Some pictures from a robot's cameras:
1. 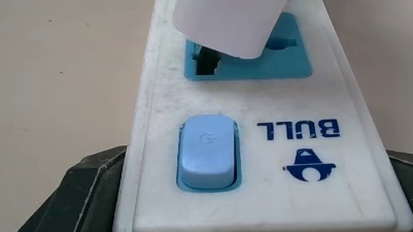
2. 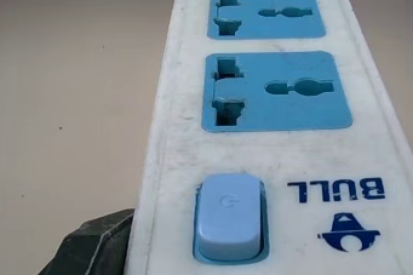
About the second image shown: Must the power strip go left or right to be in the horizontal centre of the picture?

Left.

